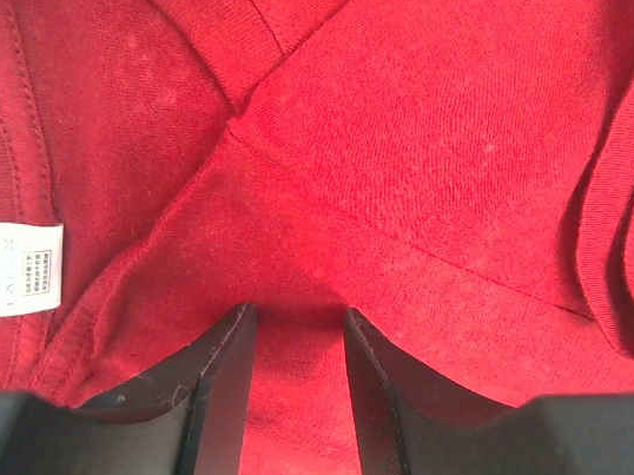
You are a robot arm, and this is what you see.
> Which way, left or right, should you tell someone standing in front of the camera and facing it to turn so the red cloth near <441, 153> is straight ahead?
left
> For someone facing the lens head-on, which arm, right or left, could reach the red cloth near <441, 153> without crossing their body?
left
